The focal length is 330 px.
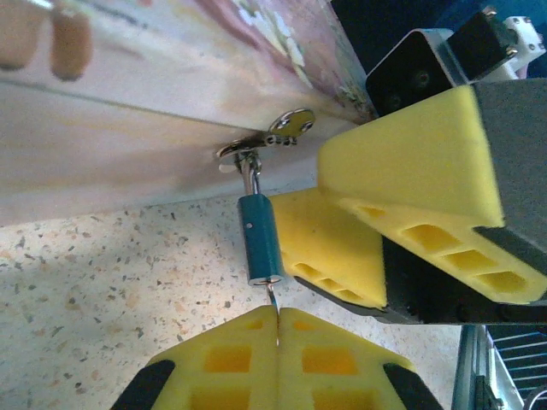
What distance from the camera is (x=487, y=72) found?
0.445 ft

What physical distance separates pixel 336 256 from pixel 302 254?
15 mm

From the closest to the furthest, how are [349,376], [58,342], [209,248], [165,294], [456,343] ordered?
[349,376], [58,342], [165,294], [209,248], [456,343]

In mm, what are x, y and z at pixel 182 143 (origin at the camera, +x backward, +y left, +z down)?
(-89, 24, -16)

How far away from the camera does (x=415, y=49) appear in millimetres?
150

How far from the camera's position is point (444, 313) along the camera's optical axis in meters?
0.131

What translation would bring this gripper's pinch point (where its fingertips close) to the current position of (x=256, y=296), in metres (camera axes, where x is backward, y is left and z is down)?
(-0.081, 0.010, 0.014)

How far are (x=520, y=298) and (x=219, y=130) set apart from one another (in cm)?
8.9

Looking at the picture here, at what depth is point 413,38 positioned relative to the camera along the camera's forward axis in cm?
15.0

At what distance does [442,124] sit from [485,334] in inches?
26.40

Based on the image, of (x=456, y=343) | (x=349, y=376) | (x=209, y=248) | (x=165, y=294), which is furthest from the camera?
(x=456, y=343)

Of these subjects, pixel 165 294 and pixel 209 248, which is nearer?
pixel 165 294

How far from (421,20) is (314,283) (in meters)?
0.700

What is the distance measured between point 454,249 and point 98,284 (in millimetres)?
110

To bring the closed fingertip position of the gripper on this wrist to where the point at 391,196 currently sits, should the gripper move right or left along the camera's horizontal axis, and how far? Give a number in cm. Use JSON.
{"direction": "right", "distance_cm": 2.5}

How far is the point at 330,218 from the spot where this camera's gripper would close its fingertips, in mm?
54

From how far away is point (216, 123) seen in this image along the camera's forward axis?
85 millimetres

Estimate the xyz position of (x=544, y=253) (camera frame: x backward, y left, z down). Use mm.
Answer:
(-67, -55, 10)

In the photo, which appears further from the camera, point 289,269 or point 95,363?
point 289,269

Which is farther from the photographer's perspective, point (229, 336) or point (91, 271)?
point (91, 271)

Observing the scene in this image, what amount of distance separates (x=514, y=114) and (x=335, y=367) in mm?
72

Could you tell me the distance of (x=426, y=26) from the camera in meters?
0.643

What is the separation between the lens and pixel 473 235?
7.0 centimetres

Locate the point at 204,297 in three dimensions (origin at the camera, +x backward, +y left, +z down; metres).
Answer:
(-0.147, 0.030, 0.041)

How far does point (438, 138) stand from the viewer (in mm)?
73

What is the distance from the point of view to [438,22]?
631 mm

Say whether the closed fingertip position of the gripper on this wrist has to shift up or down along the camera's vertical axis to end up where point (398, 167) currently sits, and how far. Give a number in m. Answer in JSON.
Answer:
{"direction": "up", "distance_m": 0.043}
